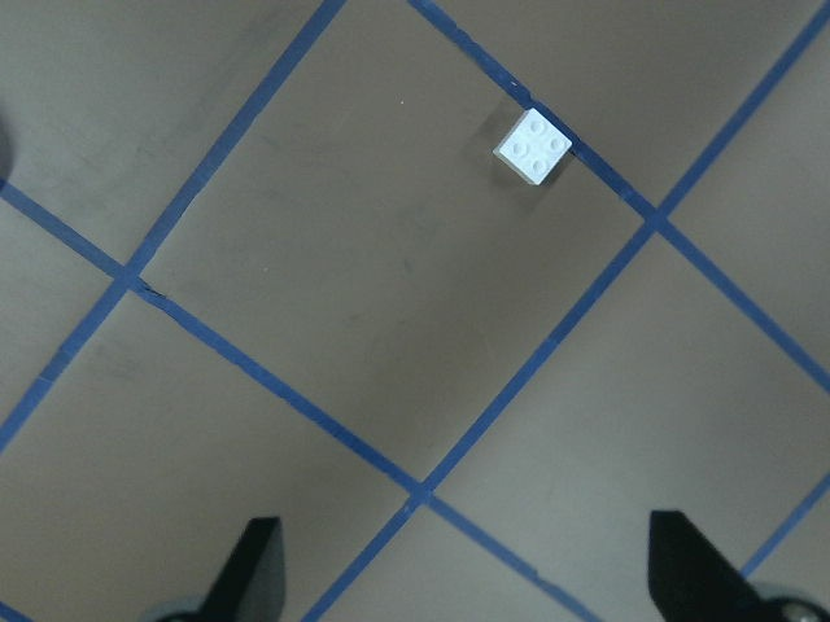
For alignment with the block, the direction of travel is right.
The distance between the camera and the block comes out to 35.6 cm.
